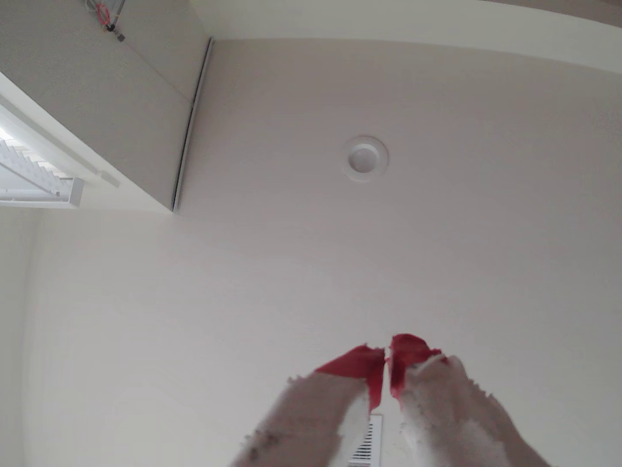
Tell me the distance between the camera and the spot at (x=383, y=170).
(A) 1.61 m
(B) 11.72 m
(C) 6.05 m
(D) 3.12 m
Answer:
A
Tell me the distance between the camera and the spot at (x=68, y=259).
(A) 1.03 m
(B) 1.68 m
Answer:
B
Tell me the distance between the camera and the spot at (x=438, y=105).
(A) 2.30 m
(B) 4.54 m
(C) 1.64 m
(D) 3.23 m
Answer:
C
Tell me the distance between the camera and the spot at (x=208, y=159).
(A) 1.68 m
(B) 0.96 m
(C) 0.54 m
(D) 2.97 m
Answer:
A
Tell me the distance between the camera and the spot at (x=545, y=407).
(A) 0.64 m
(B) 1.39 m
Answer:
B
Tell me the distance between the camera and the spot at (x=124, y=313).
(A) 5.56 m
(B) 10.33 m
(C) 3.00 m
(D) 1.61 m
Answer:
D
Give the depth of the spot at (x=324, y=190) relative to the camera.
(A) 1.62 m
(B) 2.62 m
Answer:
A
